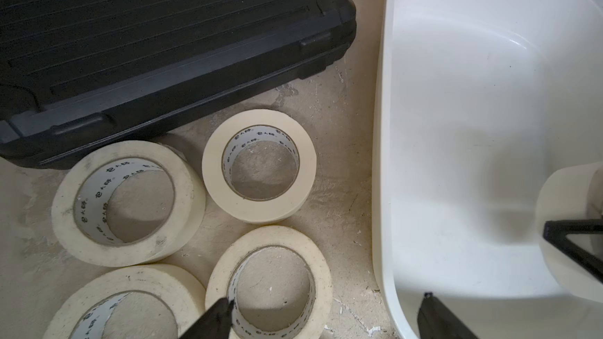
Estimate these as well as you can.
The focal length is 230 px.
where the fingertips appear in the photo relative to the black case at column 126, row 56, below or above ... Below.
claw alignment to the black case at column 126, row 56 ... Left 18.2 centimeters / up 8.6 centimeters.
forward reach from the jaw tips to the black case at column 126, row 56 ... 16.9 centimeters.
